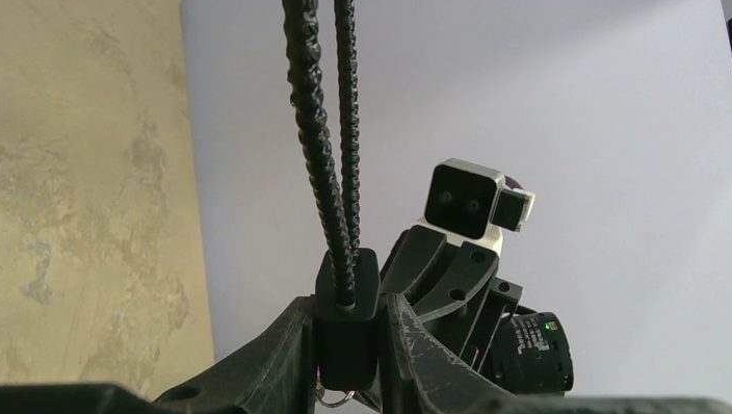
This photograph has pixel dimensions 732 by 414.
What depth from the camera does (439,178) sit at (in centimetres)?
28.4

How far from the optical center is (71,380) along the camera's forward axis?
1.369 ft

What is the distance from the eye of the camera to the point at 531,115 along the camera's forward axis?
0.754 m

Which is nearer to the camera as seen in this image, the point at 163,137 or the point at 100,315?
the point at 100,315

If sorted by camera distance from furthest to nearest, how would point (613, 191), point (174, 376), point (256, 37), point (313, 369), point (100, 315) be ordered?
point (256, 37)
point (613, 191)
point (174, 376)
point (100, 315)
point (313, 369)

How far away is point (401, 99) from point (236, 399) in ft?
2.438

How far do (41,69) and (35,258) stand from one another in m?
0.182

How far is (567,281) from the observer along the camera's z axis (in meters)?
0.733

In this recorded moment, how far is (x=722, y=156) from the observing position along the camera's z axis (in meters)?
0.723

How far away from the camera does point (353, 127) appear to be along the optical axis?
12.7cm

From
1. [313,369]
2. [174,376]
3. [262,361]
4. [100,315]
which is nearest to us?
[262,361]

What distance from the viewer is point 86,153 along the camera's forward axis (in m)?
0.487

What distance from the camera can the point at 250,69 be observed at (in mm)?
802

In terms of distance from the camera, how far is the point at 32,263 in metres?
0.392

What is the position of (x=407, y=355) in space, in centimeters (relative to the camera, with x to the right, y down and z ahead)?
(0.9, 3.1, 9.2)

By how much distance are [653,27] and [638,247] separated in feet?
1.212

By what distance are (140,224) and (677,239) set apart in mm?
817

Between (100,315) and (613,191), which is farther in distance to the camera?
(613,191)

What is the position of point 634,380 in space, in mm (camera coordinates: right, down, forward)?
(447, 287, 713)

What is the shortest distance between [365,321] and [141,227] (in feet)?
1.764

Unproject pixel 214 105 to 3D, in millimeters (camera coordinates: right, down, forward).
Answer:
(-266, -177, 799)

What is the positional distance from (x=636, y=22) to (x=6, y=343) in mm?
942

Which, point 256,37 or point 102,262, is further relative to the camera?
point 256,37
